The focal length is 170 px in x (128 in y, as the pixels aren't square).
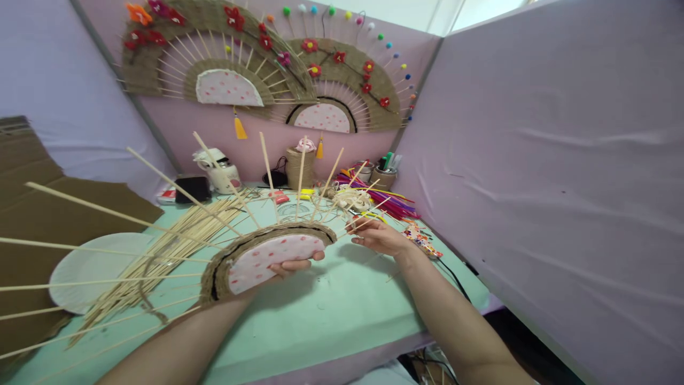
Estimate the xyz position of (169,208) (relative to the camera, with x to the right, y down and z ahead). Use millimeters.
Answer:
(-472, 62, 483)

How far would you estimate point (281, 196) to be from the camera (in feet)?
1.906

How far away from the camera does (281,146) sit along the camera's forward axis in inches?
21.33

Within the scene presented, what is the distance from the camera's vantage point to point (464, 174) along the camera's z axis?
16.50 inches

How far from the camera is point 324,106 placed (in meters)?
0.489

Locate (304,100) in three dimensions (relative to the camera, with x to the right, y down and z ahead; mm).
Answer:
(-79, -333, 459)

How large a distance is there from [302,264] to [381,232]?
168mm

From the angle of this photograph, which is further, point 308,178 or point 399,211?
point 308,178

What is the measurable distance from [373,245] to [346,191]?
0.882ft

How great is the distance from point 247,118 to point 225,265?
51.1cm

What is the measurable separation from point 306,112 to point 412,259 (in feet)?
1.843

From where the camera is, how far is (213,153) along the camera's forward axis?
0.477 metres

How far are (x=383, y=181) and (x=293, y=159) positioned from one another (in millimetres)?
360

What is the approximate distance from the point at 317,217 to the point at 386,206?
24.5cm

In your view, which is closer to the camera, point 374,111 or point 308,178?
point 374,111

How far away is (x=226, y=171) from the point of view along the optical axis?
517mm

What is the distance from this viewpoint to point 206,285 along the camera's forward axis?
0.678 feet

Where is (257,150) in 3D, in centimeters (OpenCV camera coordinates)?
(-25.2, -18.3, 55.3)

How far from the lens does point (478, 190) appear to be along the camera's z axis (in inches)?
15.27

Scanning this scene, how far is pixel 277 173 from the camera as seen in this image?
65.2 cm
